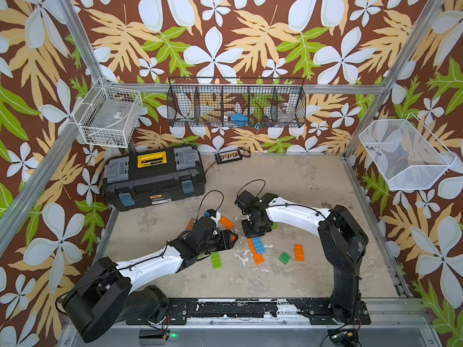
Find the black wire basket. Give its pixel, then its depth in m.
(234, 102), 0.990 m
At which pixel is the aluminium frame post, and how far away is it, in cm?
(383, 95), 95.9 cm
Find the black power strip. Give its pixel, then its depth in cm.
(221, 158), 120.0 cm
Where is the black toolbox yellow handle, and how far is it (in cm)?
(143, 177), 90.9 cm
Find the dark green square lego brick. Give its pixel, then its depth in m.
(284, 257), 0.864 m
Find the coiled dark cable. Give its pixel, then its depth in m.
(250, 155), 1.229 m
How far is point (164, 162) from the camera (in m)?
0.954
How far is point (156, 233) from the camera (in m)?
0.948
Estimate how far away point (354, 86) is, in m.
0.970
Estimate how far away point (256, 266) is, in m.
0.857
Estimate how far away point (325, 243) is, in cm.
50.9
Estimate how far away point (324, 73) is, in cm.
91.7
